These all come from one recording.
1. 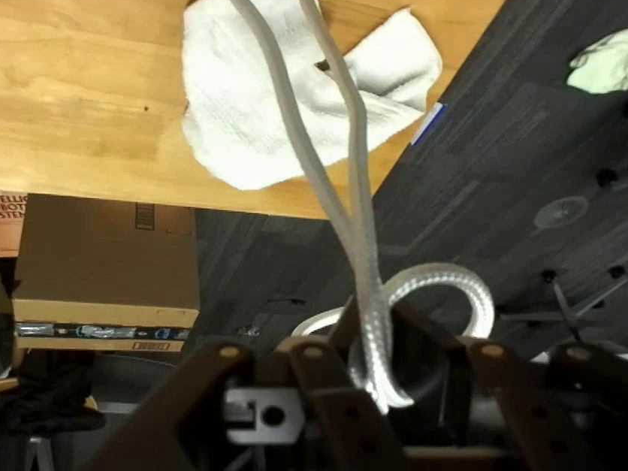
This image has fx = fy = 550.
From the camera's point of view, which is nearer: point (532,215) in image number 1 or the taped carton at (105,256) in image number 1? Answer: the taped carton at (105,256) in image number 1
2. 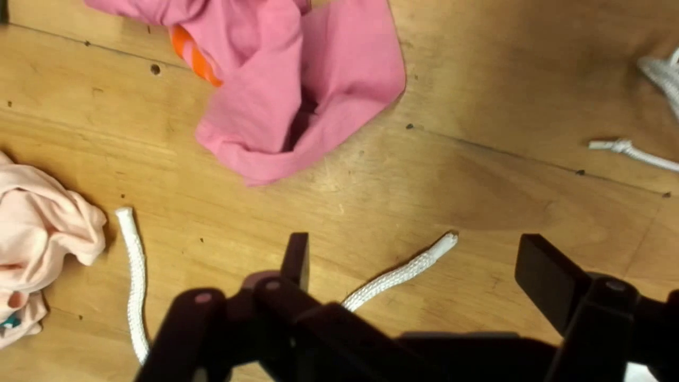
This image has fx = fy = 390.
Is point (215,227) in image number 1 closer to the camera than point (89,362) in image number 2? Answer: no
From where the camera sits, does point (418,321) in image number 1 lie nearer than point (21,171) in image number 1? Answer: yes
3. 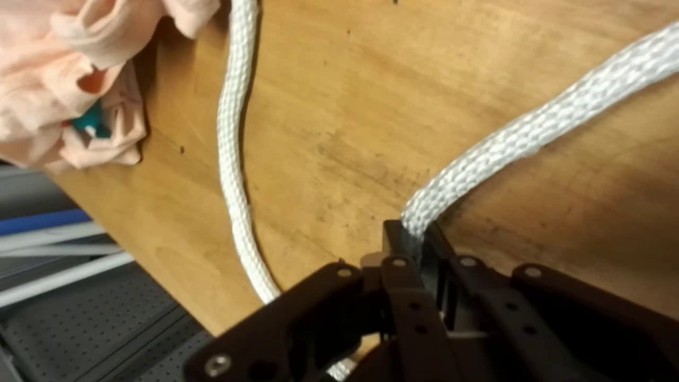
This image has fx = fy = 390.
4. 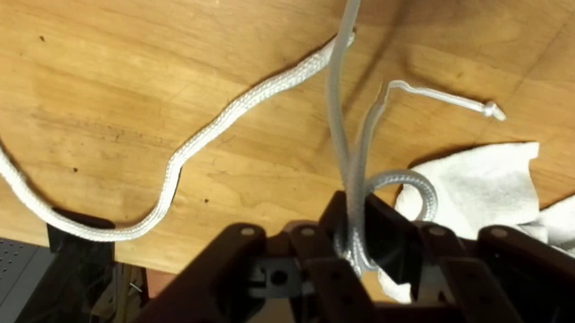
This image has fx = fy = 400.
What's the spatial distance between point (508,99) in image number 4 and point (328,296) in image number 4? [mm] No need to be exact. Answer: 316 mm
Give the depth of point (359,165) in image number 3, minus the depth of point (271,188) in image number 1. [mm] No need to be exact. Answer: -469 mm
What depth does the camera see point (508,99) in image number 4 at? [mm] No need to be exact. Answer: 338 mm
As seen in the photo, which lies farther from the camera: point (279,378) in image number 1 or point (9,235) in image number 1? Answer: point (9,235) in image number 1
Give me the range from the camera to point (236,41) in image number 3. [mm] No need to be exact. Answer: 223 mm
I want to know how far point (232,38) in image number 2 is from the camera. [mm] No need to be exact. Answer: 277 mm
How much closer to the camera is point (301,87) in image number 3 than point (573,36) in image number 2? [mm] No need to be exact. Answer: 79 mm
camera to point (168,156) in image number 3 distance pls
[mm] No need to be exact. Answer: 309 mm
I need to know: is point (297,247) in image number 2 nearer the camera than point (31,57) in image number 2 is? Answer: yes
